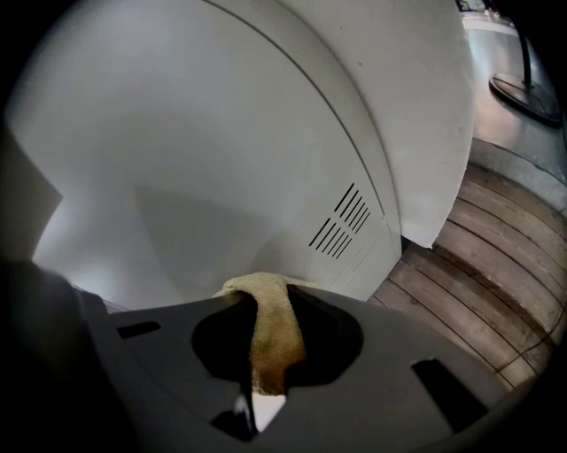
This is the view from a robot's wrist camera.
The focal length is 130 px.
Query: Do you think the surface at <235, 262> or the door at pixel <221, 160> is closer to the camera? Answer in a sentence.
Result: That's the door at pixel <221, 160>.
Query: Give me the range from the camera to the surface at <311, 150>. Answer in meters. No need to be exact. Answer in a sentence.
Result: Its depth is about 0.07 m.
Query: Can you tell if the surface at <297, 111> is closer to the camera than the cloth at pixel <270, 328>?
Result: yes
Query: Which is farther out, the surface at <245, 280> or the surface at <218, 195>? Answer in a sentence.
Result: The surface at <245, 280>, it's more distant.
